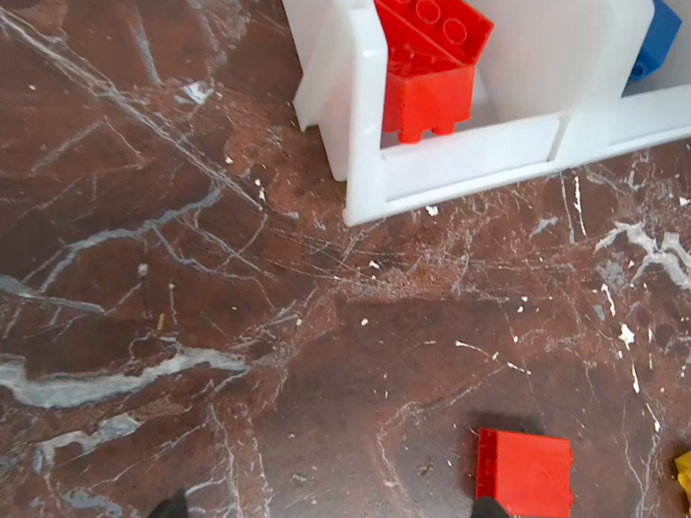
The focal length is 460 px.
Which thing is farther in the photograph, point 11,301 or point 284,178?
point 284,178

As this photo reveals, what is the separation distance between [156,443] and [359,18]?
162 millimetres

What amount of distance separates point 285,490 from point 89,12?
21.0cm

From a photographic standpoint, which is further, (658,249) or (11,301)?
(658,249)

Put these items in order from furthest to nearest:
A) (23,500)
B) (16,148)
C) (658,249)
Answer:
1. (658,249)
2. (16,148)
3. (23,500)

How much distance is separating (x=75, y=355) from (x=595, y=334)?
0.250 metres

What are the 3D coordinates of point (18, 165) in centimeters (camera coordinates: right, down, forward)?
(-13.1, -3.5, 18.1)

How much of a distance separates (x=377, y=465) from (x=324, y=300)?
0.233ft

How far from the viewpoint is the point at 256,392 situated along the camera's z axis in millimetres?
193

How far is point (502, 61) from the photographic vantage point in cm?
24.4

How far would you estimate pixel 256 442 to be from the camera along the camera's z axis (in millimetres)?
190

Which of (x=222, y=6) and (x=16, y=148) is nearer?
(x=16, y=148)

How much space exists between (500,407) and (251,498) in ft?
0.400

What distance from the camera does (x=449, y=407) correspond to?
0.718 feet

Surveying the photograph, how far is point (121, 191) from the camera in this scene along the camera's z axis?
0.628 ft

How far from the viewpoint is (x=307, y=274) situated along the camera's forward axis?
0.688 ft

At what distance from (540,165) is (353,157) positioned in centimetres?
10.0

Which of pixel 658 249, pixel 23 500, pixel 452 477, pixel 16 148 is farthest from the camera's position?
pixel 658 249

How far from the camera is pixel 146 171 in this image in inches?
7.71

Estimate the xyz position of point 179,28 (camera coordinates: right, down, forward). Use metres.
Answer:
(-0.077, -0.099, 0.212)

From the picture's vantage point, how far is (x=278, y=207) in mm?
211

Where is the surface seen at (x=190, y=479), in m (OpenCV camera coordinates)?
(-0.061, 0.081, 0.179)

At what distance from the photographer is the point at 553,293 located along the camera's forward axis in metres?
0.249
